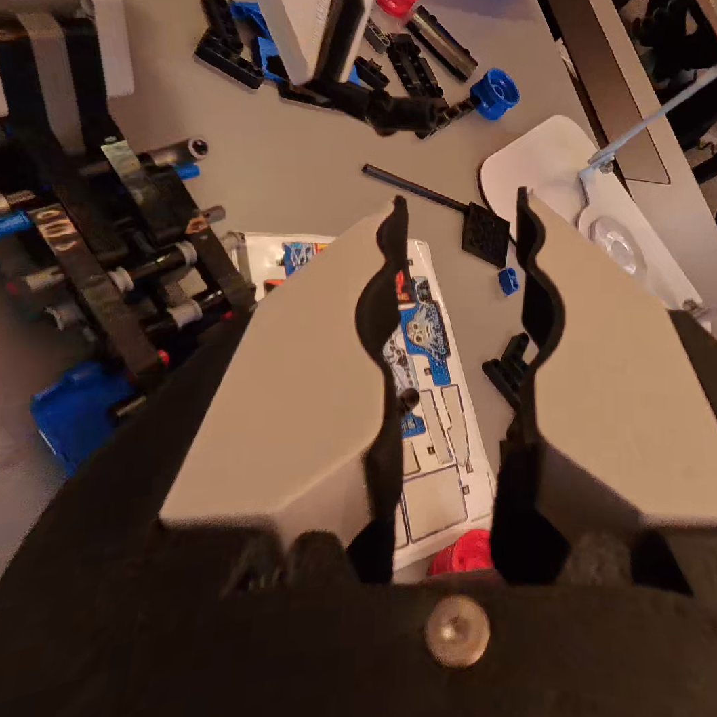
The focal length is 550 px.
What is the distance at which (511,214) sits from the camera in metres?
0.329

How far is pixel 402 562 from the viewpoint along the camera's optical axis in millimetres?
238

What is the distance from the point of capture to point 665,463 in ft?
0.217

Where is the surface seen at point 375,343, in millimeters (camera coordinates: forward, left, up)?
(104, -4, 4)

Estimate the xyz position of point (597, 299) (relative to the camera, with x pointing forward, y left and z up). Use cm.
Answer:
(8.9, -4.2, 1.1)

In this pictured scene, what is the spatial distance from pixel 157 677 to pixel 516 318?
0.282 meters

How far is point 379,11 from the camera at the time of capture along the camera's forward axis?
0.325 meters

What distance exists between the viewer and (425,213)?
0.977 ft

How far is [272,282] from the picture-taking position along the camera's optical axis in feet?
0.793

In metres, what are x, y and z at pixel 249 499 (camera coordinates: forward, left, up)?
(0.072, 0.011, -0.015)

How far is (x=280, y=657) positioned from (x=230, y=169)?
22.5 cm

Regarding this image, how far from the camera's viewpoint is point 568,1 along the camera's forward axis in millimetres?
481

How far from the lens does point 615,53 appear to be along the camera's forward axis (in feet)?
1.647

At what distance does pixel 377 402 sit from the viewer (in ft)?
0.261

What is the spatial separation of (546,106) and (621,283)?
0.377 metres
